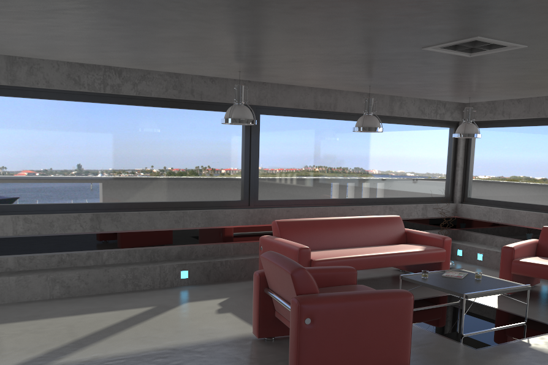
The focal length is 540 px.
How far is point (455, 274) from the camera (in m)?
6.33
